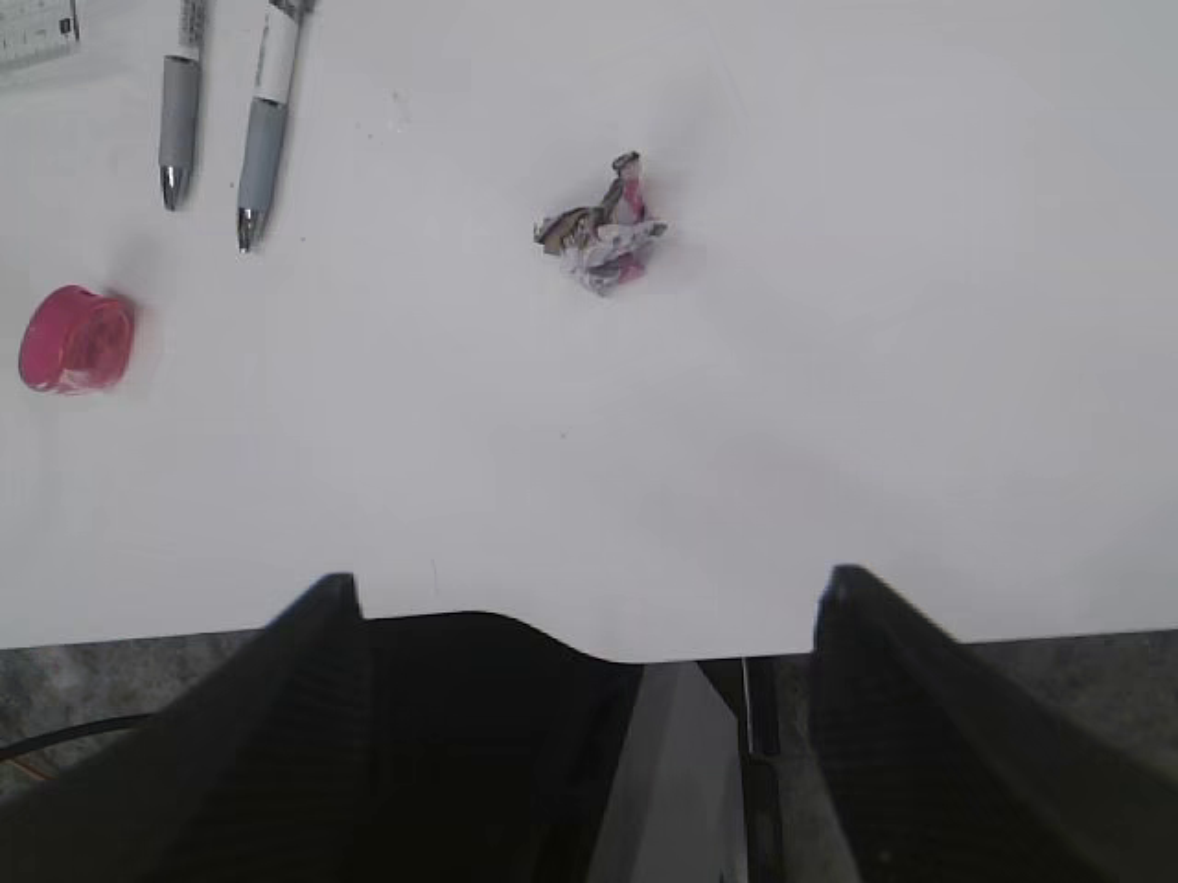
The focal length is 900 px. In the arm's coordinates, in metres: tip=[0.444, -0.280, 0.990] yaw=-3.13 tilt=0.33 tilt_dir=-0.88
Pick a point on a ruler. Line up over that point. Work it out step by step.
Ruler: at (39, 28)
Spot straight below the gripper: (695, 377)
Error right in the image: about -0.250 m
Error up in the image: about 0.126 m
Image right, in the arm's axes = (cos(yaw), sin(yaw)) = (cos(-3.13), sin(-3.13)) = (-1.000, -0.012)
Image up, in the arm's axes = (-sin(yaw), cos(yaw)) = (0.012, -1.000)
Move = error right * image right + error up * image up = -0.250 * (-1.000, -0.012) + 0.126 * (0.012, -1.000) = (0.252, -0.123) m
Target = tip + move = (0.444, -0.280) + (0.252, -0.123) = (0.696, -0.403) m
Distance to move = sqrt(0.252^2 + (-0.123)^2) = 0.280 m
Lined up before the move (within 0.02 m)? 0.280 >= 0.02, so no
